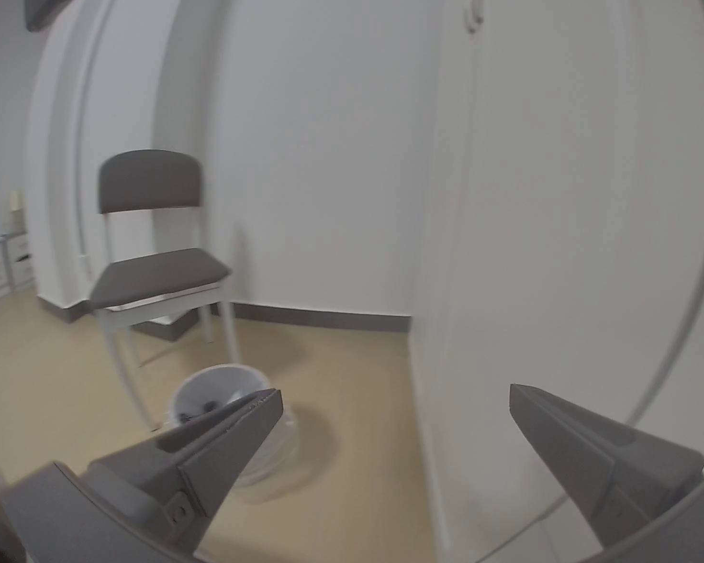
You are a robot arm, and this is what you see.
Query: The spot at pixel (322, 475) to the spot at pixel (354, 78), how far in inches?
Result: Approximately 52.8 inches.
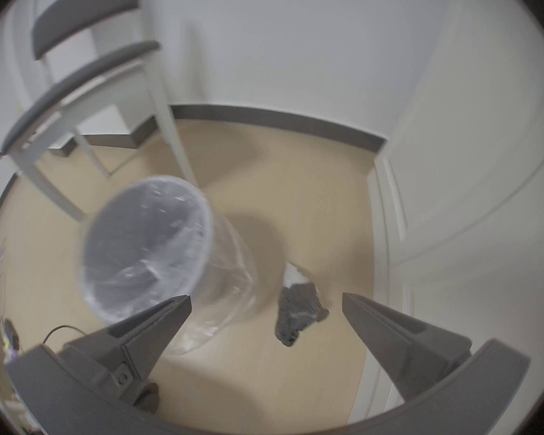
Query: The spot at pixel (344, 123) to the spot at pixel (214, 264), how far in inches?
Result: Approximately 29.9 inches.
